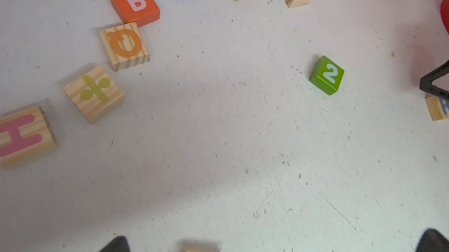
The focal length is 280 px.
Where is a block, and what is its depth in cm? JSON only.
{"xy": [20, 134], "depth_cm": 17.9}
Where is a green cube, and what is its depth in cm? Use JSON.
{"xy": [326, 75], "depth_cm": 29.6}
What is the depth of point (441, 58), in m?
0.41
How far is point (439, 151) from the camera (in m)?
0.35
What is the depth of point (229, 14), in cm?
28.9
